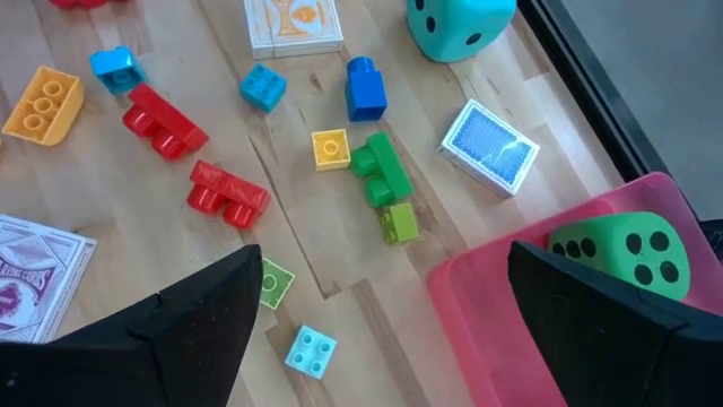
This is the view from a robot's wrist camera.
[request] By how much should the gripper move forward to bring its tips level with the small yellow plastic block?
[reply] The small yellow plastic block is 244 millimeters ahead.
[request] how much do we shift the wrist sideways to center the fingers on the small yellow plastic block
[reply] Probably 38 millimeters to the left.
